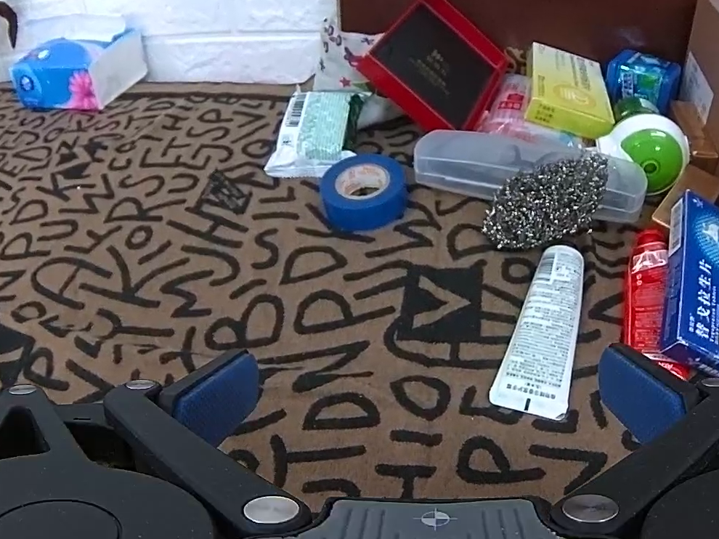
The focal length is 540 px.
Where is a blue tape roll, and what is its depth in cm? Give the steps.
Location: (362, 192)
Opposite edges: (322, 199), (405, 185)
Span in the image = √((405 − 322)² + (199 − 185)²) = 84 px
Physical span ≈ 5.5 cm
Distance from the camera = focal length × physical span ÷ span in the image = 540 × 5.5 ÷ 84 = 35.4 cm
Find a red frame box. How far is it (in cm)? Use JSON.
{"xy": [435, 64], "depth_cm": 44.5}
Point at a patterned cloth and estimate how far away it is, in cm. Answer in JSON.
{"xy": [75, 254], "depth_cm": 32.4}
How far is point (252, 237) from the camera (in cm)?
34.4
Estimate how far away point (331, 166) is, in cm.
37.2
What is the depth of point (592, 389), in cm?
25.7
